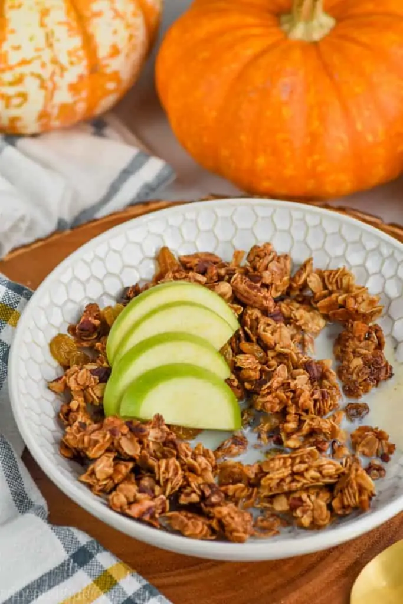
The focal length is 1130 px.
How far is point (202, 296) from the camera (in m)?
0.518
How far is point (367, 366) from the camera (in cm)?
51.9
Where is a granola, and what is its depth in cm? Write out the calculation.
Pixel: (271, 412)
Edge pixels: (68, 458), (382, 354)
Size in the image = √((382 − 68)² + (458 − 354)²) = 331 px
Actual size ≈ 14.5 cm
Distance = focal length × actual size / size in the image = 1130 × 14.5 / 331 = 49.5 cm
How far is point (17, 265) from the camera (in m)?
0.605
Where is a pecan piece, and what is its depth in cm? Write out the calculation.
Pixel: (192, 525)
Edge pixels: (164, 516), (217, 532)
Size in the image = √((217 − 164)² + (532 − 516)²) = 55 px
Actual size ≈ 2.2 cm
Distance = focal length × actual size / size in the image = 1130 × 2.2 / 55 = 45.2 cm
